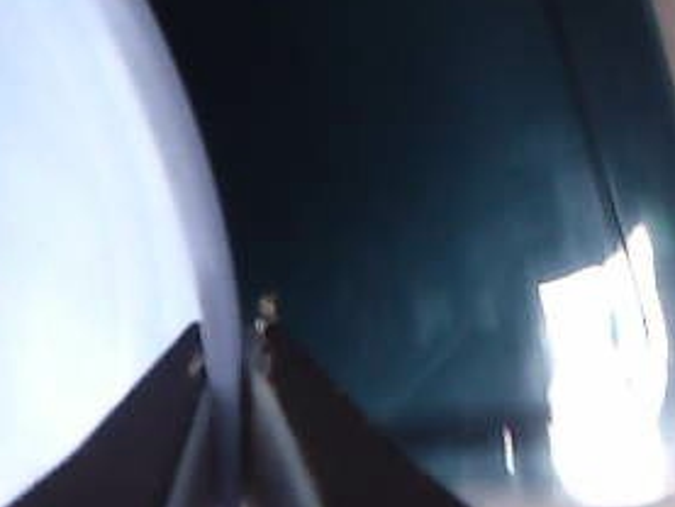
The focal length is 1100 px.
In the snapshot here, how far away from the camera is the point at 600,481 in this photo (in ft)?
0.614

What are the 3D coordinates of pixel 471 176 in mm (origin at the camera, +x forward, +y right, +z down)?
(177, 21, -12)

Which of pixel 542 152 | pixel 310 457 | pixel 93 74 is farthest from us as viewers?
pixel 542 152

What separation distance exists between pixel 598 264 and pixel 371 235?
3.6cm

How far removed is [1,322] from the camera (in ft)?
0.515

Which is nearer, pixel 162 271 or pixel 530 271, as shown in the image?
pixel 162 271

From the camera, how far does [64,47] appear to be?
0.132 m

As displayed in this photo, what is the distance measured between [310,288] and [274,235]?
11mm

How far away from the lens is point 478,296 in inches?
7.18

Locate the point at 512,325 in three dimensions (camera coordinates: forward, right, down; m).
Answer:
(0.182, 0.028, 0.011)

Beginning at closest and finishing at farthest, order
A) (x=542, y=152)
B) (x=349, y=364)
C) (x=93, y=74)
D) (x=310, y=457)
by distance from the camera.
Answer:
1. (x=310, y=457)
2. (x=93, y=74)
3. (x=542, y=152)
4. (x=349, y=364)

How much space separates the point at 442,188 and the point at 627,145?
3.0 centimetres

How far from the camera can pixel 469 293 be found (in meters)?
0.183

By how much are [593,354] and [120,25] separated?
10.4cm

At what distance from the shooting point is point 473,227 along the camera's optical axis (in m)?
0.179

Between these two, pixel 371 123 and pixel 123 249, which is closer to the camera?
pixel 123 249

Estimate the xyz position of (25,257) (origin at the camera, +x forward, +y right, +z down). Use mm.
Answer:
(151, -43, 1)

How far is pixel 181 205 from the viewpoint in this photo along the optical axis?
0.110 metres

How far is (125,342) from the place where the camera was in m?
0.146

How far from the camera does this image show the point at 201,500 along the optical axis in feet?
0.363

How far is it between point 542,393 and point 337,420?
85 mm
